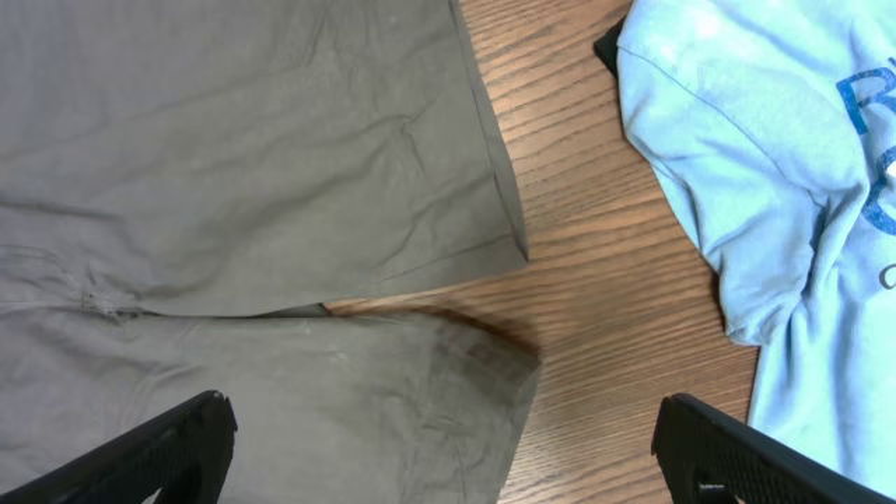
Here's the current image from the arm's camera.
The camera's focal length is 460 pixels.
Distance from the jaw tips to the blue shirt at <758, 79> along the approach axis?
7.4 inches

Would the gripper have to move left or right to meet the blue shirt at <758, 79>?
Right

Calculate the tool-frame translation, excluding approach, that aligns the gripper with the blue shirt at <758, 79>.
Right 6.6 inches, up 2.1 inches

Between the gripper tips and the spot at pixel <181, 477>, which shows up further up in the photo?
The gripper tips

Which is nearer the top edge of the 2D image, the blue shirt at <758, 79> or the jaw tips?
The blue shirt at <758, 79>

